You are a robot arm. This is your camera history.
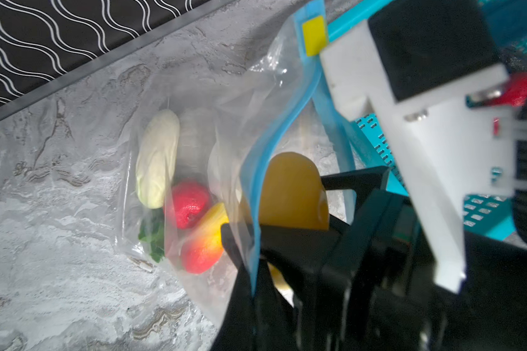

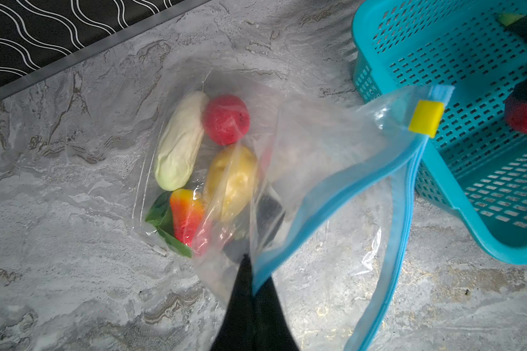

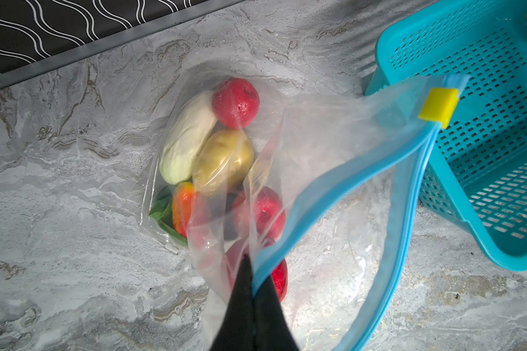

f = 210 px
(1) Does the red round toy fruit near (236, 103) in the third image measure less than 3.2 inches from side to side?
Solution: yes
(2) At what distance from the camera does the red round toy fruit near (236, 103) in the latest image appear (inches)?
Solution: about 10.4 inches
